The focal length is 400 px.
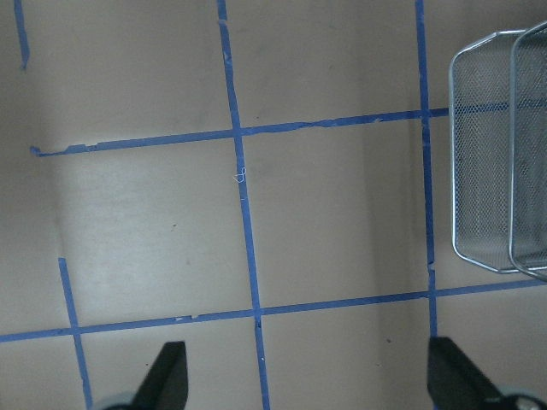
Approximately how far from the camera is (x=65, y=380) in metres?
0.538

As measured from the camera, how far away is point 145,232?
1.670 feet

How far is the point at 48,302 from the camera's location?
520mm

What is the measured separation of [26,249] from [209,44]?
35.2 centimetres

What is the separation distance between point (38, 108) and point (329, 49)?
0.362 metres

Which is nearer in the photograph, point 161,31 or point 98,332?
point 161,31

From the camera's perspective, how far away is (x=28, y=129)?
486 mm

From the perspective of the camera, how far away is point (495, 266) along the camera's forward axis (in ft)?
1.709

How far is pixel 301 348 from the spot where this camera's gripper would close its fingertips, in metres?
0.403

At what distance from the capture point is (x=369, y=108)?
1.612 feet

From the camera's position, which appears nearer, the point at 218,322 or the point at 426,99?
the point at 426,99

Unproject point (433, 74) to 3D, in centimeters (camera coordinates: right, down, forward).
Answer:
(19.2, -15.8, 48.7)

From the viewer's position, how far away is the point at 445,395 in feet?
0.426

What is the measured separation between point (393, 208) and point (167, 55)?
1.119 feet

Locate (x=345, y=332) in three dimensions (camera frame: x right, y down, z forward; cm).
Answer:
(9.1, 17.7, 53.6)

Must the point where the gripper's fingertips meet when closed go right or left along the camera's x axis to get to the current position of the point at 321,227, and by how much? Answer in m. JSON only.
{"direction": "right", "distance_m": 0.045}

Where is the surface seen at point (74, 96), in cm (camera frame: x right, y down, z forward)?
(-24.9, -13.0, 48.1)

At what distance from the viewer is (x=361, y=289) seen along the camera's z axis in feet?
1.729

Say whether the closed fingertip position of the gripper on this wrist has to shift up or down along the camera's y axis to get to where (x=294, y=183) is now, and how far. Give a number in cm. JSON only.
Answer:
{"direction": "up", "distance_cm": 8.5}

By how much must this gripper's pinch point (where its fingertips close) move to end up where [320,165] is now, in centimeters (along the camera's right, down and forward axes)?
(4.2, -10.7, 34.1)

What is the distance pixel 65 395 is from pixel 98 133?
14.27 inches

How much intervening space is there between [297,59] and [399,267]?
0.298m

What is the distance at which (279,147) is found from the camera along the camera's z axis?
0.496m

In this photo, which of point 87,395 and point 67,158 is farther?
point 87,395

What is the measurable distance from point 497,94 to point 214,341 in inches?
18.99
